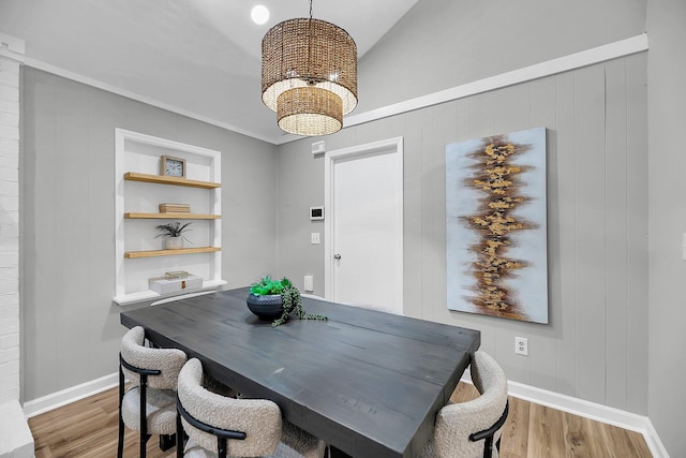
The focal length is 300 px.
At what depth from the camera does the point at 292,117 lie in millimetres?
1807

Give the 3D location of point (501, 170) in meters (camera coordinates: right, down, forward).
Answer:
(1.18, -0.44, 2.24)

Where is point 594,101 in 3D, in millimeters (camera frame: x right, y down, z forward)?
(1645, -835, 1964)

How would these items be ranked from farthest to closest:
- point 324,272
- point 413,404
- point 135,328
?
point 324,272
point 135,328
point 413,404

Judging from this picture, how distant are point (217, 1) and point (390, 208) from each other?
213cm

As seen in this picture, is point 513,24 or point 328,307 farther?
point 513,24

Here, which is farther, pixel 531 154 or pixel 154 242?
pixel 154 242

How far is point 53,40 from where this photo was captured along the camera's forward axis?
203 cm

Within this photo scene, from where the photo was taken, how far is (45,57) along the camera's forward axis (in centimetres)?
208

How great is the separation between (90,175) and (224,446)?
2.40 m

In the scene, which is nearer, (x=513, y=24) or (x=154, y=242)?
(x=513, y=24)

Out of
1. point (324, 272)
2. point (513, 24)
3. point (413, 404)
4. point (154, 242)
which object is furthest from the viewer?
point (324, 272)

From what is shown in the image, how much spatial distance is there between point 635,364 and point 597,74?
1.85m

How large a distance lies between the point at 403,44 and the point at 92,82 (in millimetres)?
2602

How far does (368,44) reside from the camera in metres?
2.96

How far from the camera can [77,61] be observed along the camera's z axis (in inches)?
85.6

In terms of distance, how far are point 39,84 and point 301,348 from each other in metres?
2.59

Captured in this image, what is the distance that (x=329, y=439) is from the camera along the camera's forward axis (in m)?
0.79

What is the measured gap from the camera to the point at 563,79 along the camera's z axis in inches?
81.2

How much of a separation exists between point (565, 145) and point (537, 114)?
296mm

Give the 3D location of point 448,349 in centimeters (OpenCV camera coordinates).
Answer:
(44, 50, 125)

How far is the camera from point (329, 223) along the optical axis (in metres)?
3.30

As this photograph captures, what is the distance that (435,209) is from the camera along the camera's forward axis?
101 inches
